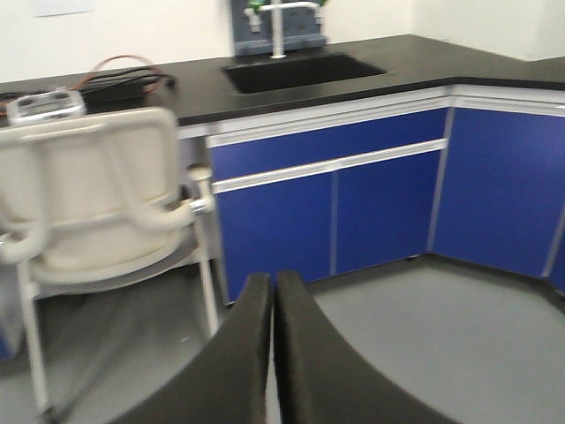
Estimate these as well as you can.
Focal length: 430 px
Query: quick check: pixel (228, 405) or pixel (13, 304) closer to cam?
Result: pixel (228, 405)
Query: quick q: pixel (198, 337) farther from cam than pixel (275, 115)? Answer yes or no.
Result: yes
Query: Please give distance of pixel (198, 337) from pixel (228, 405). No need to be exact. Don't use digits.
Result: five feet
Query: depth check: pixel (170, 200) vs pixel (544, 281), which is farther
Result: pixel (544, 281)
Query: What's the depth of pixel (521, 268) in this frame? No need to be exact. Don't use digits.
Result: five feet
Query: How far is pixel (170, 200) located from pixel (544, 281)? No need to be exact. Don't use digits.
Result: four feet
